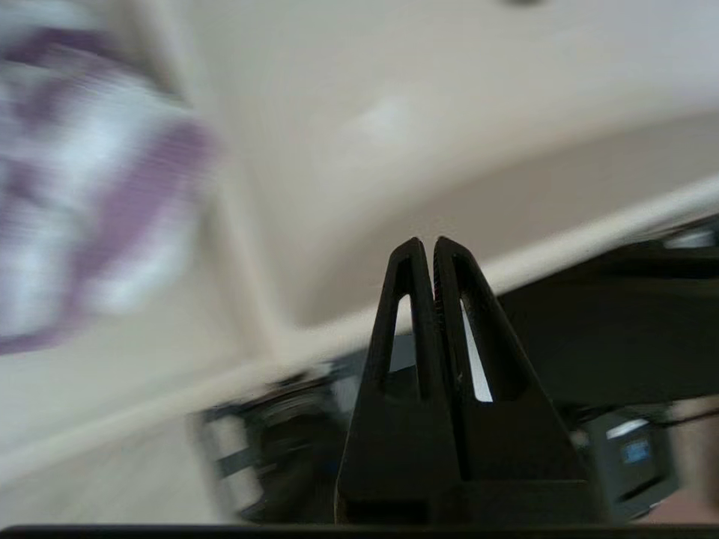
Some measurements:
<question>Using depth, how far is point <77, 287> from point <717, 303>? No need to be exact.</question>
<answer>~0.36 metres</answer>
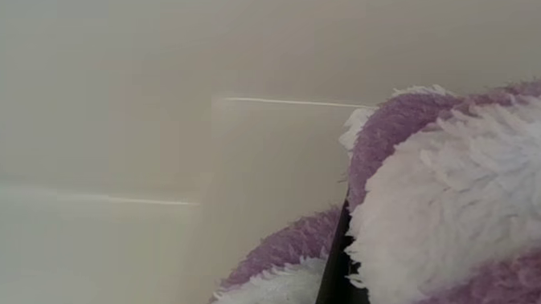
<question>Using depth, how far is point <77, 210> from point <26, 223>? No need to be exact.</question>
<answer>~0.02 metres</answer>
